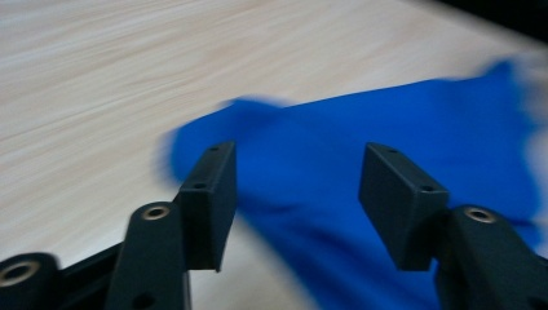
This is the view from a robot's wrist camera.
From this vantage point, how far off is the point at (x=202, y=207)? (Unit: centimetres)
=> 7.2 centimetres.
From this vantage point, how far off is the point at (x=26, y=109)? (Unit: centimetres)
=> 21.9 centimetres.
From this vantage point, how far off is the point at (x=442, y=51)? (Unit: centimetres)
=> 31.7 centimetres.
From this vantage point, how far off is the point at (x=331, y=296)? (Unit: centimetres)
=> 14.8 centimetres.
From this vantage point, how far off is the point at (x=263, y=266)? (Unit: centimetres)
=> 15.5 centimetres.
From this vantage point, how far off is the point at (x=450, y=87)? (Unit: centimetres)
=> 27.0 centimetres.
